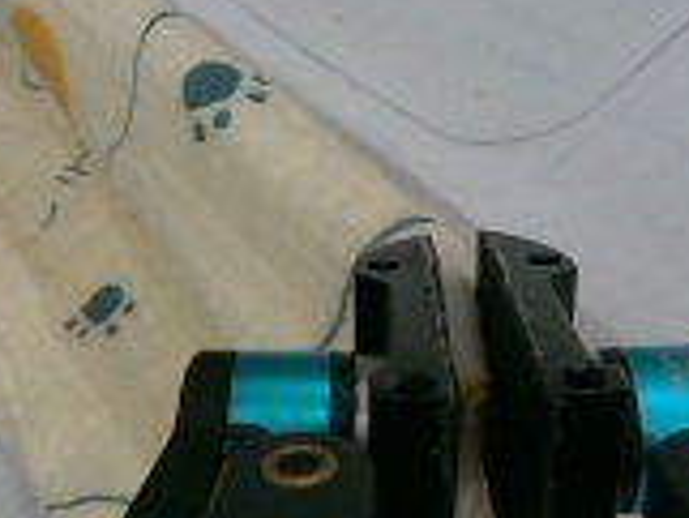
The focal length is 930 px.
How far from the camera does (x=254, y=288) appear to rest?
0.181m

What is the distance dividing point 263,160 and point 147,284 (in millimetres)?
47

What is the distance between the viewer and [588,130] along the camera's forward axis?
18.6 centimetres

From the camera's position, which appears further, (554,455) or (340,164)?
(340,164)

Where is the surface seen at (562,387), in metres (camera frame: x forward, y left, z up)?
(0.077, -0.018, -0.011)

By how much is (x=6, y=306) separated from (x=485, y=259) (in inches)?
5.77

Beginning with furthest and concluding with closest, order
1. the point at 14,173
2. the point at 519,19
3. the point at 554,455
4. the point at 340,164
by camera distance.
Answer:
the point at 14,173 → the point at 519,19 → the point at 340,164 → the point at 554,455

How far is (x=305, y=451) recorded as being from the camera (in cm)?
7.2

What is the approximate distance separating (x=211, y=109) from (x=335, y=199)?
0.042 m

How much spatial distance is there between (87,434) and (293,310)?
5.3 centimetres

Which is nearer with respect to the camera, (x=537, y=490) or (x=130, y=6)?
(x=537, y=490)

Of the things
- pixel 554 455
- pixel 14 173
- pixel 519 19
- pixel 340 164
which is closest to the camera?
pixel 554 455

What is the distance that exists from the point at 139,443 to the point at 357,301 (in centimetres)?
9.7

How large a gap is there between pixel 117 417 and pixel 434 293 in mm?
112

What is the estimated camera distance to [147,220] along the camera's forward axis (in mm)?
210

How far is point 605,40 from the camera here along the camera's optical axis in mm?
197

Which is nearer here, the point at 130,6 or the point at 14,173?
the point at 130,6

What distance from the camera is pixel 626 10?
0.199 metres

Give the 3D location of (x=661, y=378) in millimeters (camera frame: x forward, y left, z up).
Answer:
(82, -28, -11)

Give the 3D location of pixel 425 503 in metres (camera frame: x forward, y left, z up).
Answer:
(0.078, -0.007, -0.021)

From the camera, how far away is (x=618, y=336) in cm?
16.0

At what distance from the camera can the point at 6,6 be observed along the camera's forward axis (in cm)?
25.8

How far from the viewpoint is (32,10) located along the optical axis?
0.244 meters
